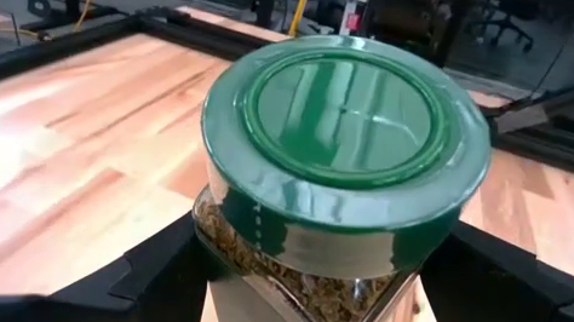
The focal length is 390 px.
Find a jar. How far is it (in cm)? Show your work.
Position in the image: (344, 128)
Edge pixels: (202, 117), (418, 269)
Size in the image = sqrt((418 - 202)^2 + (269 - 117)^2) = 264 px
Actual size ≈ 4.8 cm
Depth = focal length * actual size / size in the image = 390 * 4.8 / 264 = 7.1 cm
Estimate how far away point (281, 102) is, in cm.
7.5
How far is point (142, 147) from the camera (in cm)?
37.6
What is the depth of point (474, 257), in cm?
7.3
